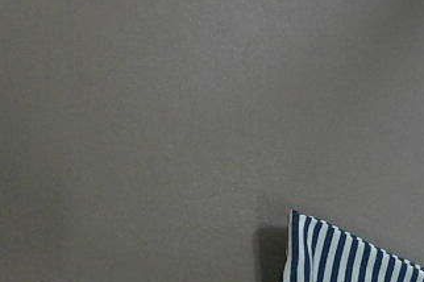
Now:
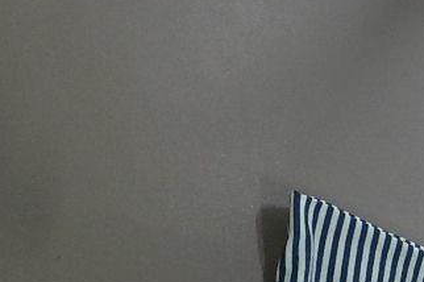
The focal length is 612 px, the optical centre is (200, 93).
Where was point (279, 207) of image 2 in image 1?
[277, 227]
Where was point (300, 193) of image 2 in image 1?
[299, 212]
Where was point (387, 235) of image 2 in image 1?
[391, 257]
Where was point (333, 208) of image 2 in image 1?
[334, 229]
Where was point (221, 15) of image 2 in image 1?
[218, 24]
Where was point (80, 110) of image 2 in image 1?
[68, 125]
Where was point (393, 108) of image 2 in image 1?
[397, 121]
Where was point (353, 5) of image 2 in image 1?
[356, 14]
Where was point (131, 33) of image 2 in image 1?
[122, 44]
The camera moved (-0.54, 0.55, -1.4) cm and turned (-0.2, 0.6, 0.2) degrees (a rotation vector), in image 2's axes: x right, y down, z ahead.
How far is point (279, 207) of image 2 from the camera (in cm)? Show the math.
In image 1: (277, 227)
Lens distortion: small
With the camera's turn undone = (277, 227) rotated by (0.2, -0.6, -0.2) degrees = (271, 224)
Parallax in y = 224 - 207 = 17 px
Pixels from centre = 224 - 93 = 131 px
Depth = (focal length * move down - pixels from centre * move ahead) / parallax = (612 * 0.55 - 131 * (-1.4)) / 17 = (336.6 - (-183.4)) / 17 = 520 / 17 = 30.6 cm
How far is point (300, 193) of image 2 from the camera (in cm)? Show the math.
In image 1: (299, 212)
Lens distortion: small
With the camera's turn undone = (299, 212) rotated by (0.2, -0.6, -0.2) degrees = (293, 209)
Parallax in y = 209 - 193 = 16 px
Pixels from centre = 209 - 93 = 116 px
Depth = (focal length * move down - pixels from centre * move ahead) / parallax = (612 * 0.55 - 116 * (-1.4)) / 16 = (336.6 - (-162.4)) / 16 = 499 / 16 = 31.2 cm
